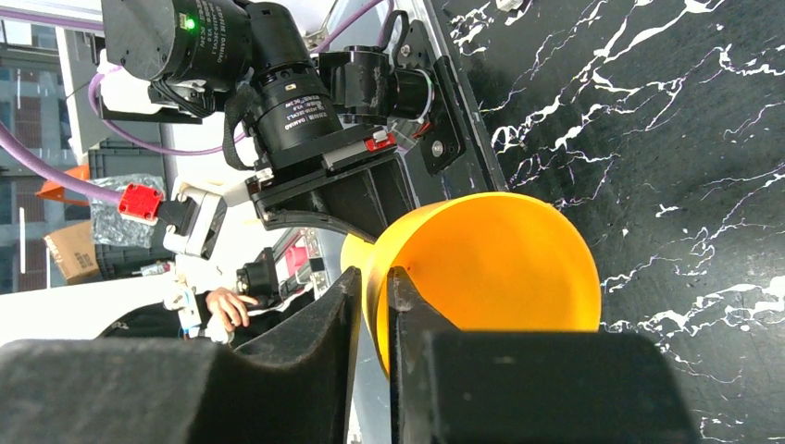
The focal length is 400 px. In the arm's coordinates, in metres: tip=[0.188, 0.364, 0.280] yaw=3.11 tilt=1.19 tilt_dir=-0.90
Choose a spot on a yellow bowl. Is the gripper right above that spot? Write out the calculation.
Yellow bowl: pixel (492, 253)
Spot straight below the gripper: (484, 259)
Offset right in the picture: about 0.003 m
Offset up in the picture: about 0.003 m
Picture right, in the arm's axes = (cos(yaw), sin(yaw)) = (cos(3.11), sin(3.11)) = (-1.000, 0.032)
Picture up, in the arm's axes = (-sin(yaw), cos(yaw)) = (-0.032, -1.000)
Move = offset right * picture right + offset up * picture up = 0.003 * (-1.000, 0.032) + 0.003 * (-0.032, -1.000) = (-0.003, -0.003) m
Target = tip + move = (0.188, 0.364) + (-0.003, -0.003) = (0.185, 0.361) m
Length of the move = sqrt((-0.003)^2 + (-0.003)^2) = 0.004 m
Lined up (within 0.02 m)? 0.004 < 0.02, so yes
